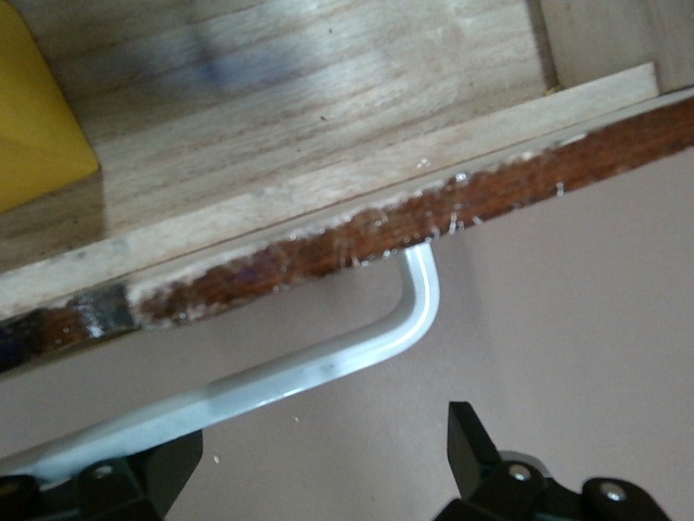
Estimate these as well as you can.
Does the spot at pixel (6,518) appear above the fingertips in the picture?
No.
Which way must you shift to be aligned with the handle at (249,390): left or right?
Left.
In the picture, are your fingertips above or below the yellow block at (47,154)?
Below.
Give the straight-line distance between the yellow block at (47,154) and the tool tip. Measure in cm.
14.0 centimeters.
